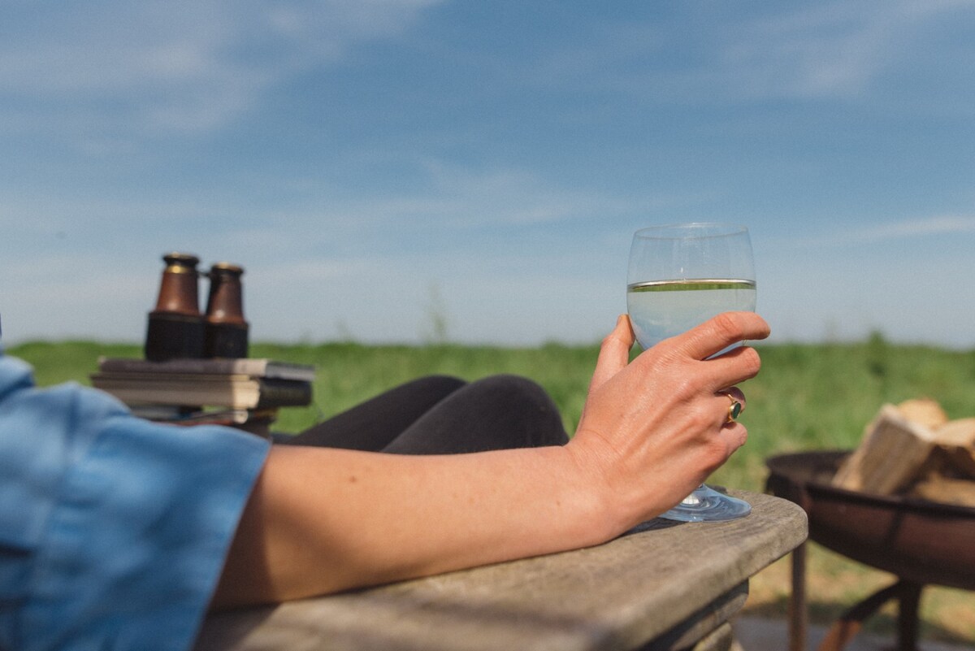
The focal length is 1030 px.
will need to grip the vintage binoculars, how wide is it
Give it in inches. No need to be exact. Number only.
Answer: 4
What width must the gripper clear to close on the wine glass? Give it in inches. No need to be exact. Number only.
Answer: 3
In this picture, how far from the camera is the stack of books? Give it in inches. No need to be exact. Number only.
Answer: 41
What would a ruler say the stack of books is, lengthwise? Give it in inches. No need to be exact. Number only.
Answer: 9
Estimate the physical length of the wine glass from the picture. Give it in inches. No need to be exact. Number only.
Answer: 7
